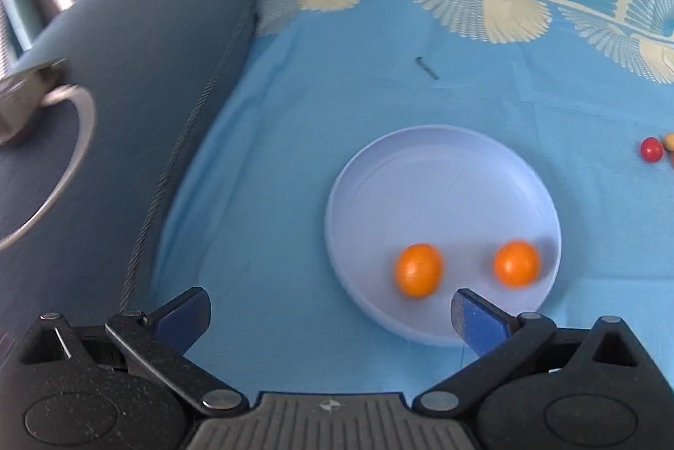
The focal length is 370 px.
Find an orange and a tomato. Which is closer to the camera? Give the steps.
Orange: pixel (419, 268), depth ≈ 25.7 cm
Tomato: pixel (648, 153), depth ≈ 31.2 cm
Comparison: 25.7 < 31.2
Closer to the camera: orange
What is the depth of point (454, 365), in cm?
24.3
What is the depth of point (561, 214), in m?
0.300
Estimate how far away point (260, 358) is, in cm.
25.8
